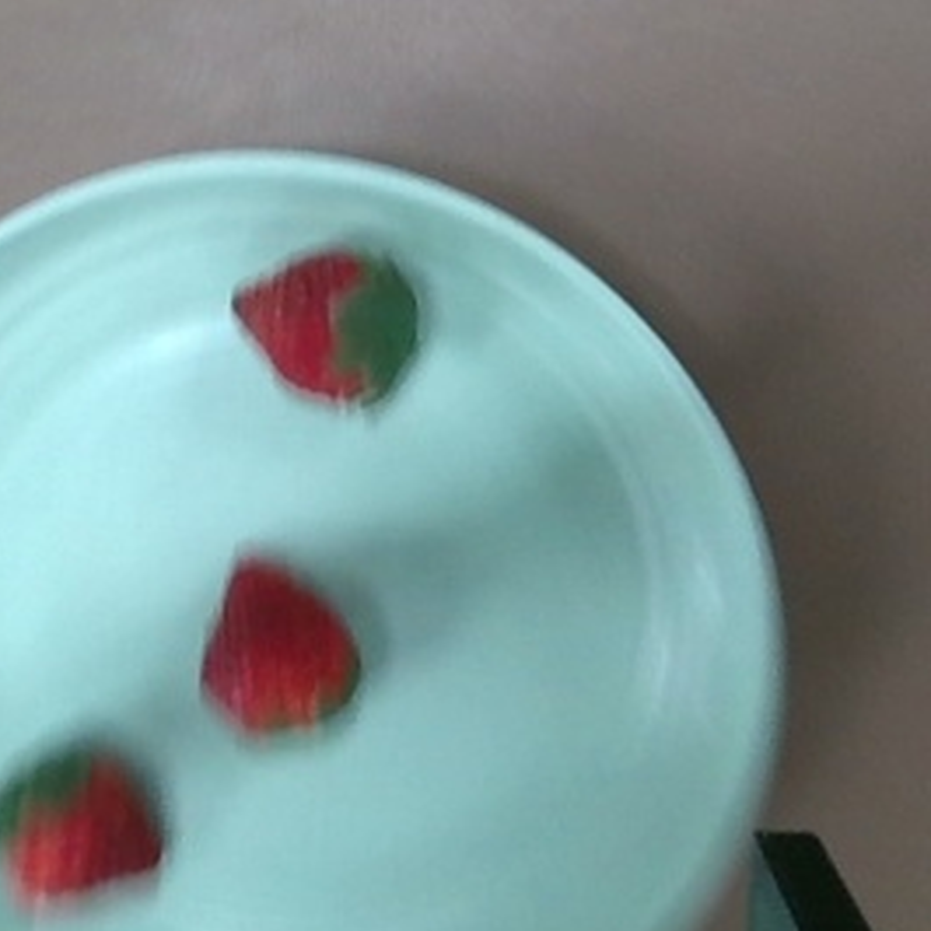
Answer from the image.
**Assess: is the strawberry seen at column 330, row 316 too wide for a finger spread of 0.07 m?**
Nope.

**Given the plate seen at column 400, row 908, is the strawberry seen at column 330, row 316 down or up from it in the picture?**
up

